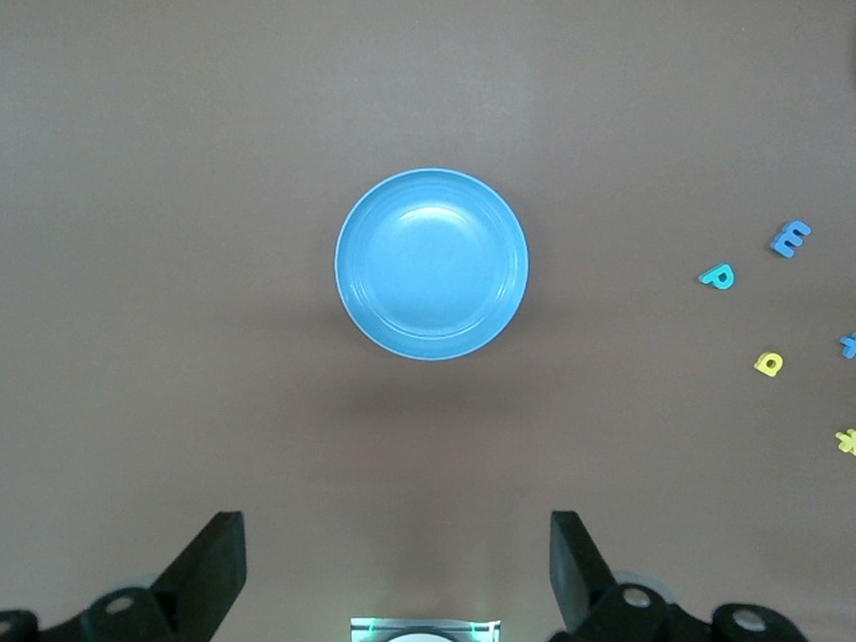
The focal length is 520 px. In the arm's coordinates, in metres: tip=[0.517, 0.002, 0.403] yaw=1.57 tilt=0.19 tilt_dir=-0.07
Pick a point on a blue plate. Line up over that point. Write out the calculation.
Blue plate: pixel (432, 257)
Going straight down, the gripper lands at: (426, 279)
Gap right in the image ≈ 0.007 m
Gap up in the image ≈ 0.024 m
Image right, in the arm's axes = (cos(yaw), sin(yaw)) = (cos(1.57), sin(1.57)) = (0.001, 1.000)
Image up, in the arm's axes = (-sin(yaw), cos(yaw)) = (-1.000, 0.001)
Move = gap right * image right + gap up * image up = 0.007 * (0.001, 1.000) + 0.024 * (-1.000, 0.001) = (-0.024, 0.007) m
Goal = tip + move = (0.517, 0.002) + (-0.024, 0.007) = (0.493, 0.009) m
Distance to move = sqrt((-0.024)^2 + 0.007^2) = 0.025 m
Lined up before the move (within 0.02 m)? 0.025 >= 0.02, so no
